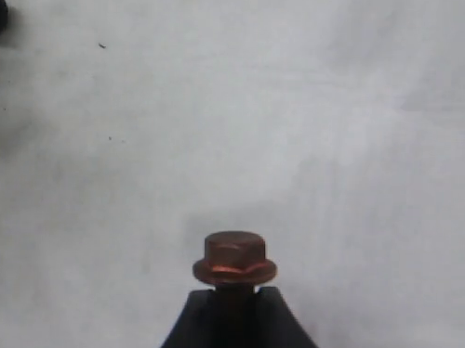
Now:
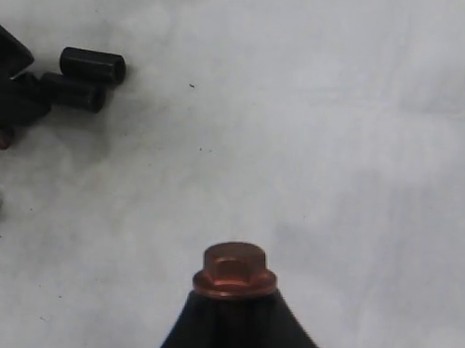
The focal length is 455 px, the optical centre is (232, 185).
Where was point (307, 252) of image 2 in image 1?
hidden
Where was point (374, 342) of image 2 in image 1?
hidden
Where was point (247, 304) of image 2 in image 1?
on the gripper
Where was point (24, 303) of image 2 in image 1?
out of view
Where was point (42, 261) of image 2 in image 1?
out of view
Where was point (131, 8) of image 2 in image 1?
out of view
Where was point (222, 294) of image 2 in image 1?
moved
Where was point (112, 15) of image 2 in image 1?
out of view
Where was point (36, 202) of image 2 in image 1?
out of view
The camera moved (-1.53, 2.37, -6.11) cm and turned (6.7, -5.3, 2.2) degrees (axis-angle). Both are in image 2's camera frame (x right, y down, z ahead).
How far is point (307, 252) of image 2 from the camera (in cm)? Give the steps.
Same point in image 1: hidden, so can't triangulate
Estimated depth ≈ 24.4 cm
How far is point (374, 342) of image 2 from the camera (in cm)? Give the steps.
Same point in image 1: hidden, so can't triangulate
Estimated depth ≈ 23.3 cm
